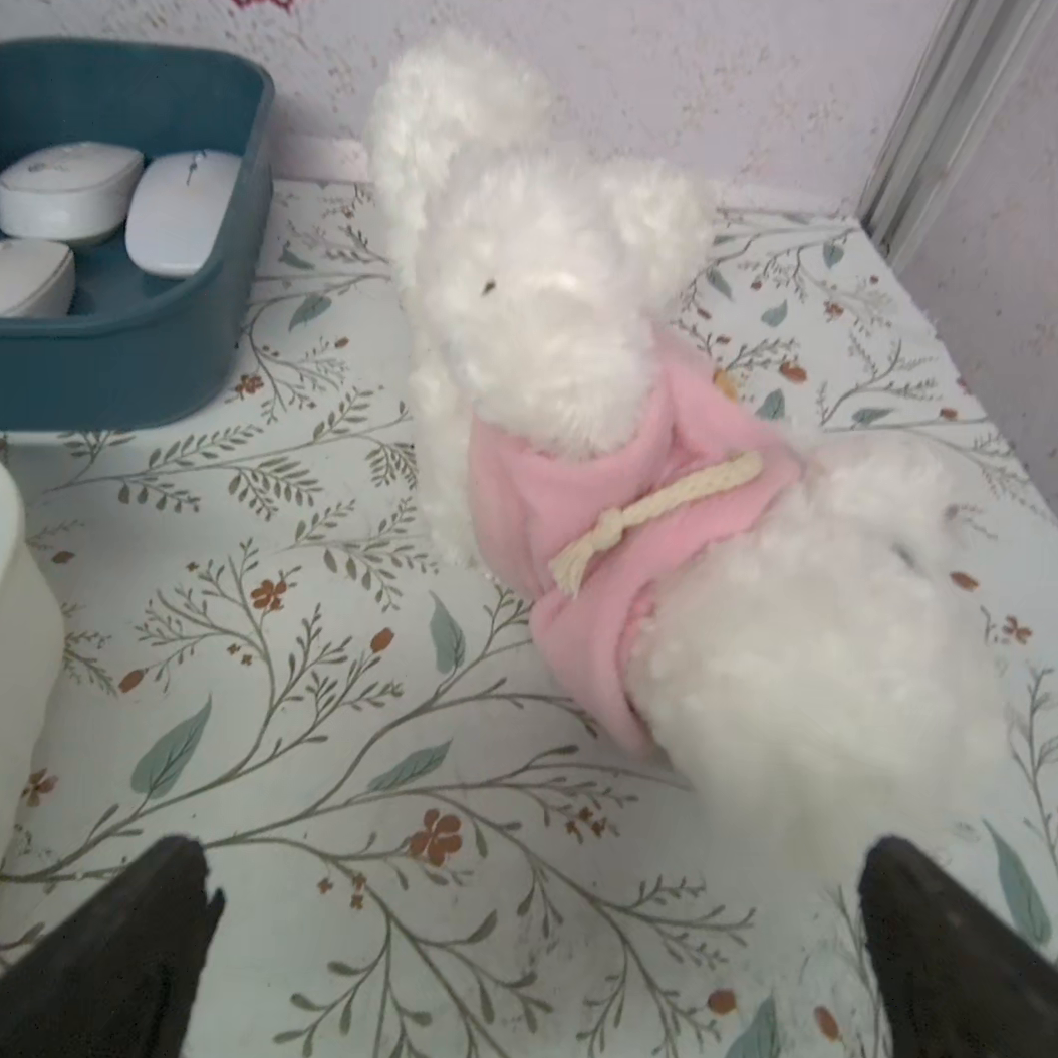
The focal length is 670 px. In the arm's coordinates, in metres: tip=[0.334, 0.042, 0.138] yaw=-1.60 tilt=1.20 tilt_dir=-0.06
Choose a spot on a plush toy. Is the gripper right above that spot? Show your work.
Plush toy: at (748, 615)
Going straight down, the gripper lands at: (501, 1015)
Error right in the picture ≈ 0.049 m
Error up in the picture ≈ 0.057 m
Picture right, in the arm's axes = (cos(yaw), sin(yaw)) = (cos(-1.60), sin(-1.60)) = (-0.029, -1.000)
Picture up, in the arm's axes = (-sin(yaw), cos(yaw)) = (1.000, -0.029)
Move = error right · picture right + error up · picture up = 0.049 · (-0.029, -1.000) + 0.057 · (1.000, -0.029) = (0.056, -0.051) m
New position = tip + move = (0.334, 0.042) + (0.056, -0.051) = (0.390, -0.009) m
Length of the move = √(0.056² + (-0.051)²) = 0.076 m
Lined up (within 0.02 m)? 0.076 ≥ 0.02, so no
